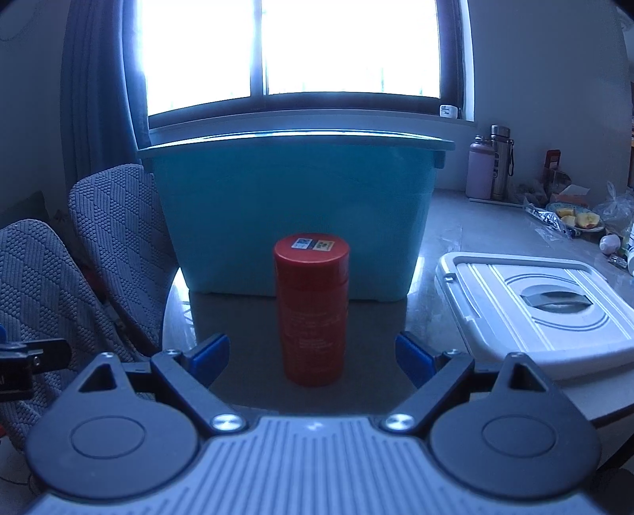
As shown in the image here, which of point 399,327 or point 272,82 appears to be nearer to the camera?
point 399,327

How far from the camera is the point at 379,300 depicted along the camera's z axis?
0.32 m

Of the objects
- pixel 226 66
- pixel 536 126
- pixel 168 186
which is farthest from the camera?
pixel 226 66

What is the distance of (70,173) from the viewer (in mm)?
816

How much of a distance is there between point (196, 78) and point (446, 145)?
115.0 cm

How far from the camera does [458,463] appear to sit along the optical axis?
3.9cm

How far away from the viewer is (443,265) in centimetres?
36.1

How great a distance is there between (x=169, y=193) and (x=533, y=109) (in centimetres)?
107.7

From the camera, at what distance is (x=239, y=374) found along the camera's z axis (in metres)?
0.23

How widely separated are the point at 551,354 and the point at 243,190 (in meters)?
0.33

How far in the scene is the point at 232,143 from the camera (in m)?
0.23

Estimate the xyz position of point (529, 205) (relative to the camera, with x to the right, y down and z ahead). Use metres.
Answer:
(0.608, -0.175, 0.666)

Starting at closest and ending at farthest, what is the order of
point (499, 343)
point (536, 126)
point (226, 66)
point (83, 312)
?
point (499, 343) < point (83, 312) < point (536, 126) < point (226, 66)

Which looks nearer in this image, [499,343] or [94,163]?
[499,343]

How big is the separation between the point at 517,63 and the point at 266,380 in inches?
44.00

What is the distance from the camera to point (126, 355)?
0.58 m

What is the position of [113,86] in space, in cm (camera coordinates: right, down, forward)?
(-71.5, -63.3, 70.9)

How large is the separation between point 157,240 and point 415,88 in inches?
41.27

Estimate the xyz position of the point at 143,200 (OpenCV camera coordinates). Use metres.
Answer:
(-0.535, -0.204, 0.789)

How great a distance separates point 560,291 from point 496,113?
2.426ft

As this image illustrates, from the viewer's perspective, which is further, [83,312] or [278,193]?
[83,312]

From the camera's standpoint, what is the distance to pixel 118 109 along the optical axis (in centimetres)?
75.6

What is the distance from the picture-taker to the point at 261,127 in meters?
0.89
